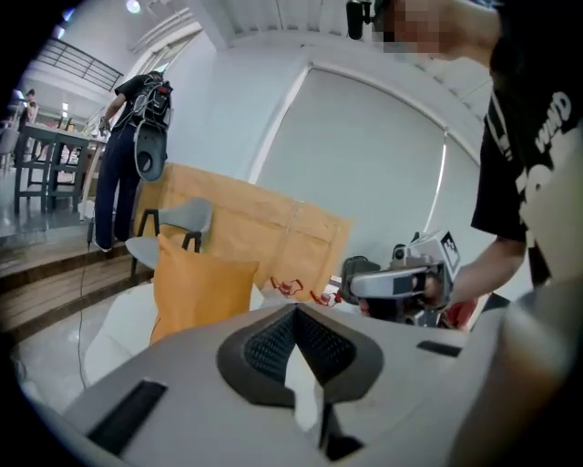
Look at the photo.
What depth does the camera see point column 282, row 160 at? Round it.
44in
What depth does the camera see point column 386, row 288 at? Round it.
5in
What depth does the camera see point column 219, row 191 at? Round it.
38in
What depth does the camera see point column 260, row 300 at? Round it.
24in
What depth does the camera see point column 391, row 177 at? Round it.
42in
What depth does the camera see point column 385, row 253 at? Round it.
47in
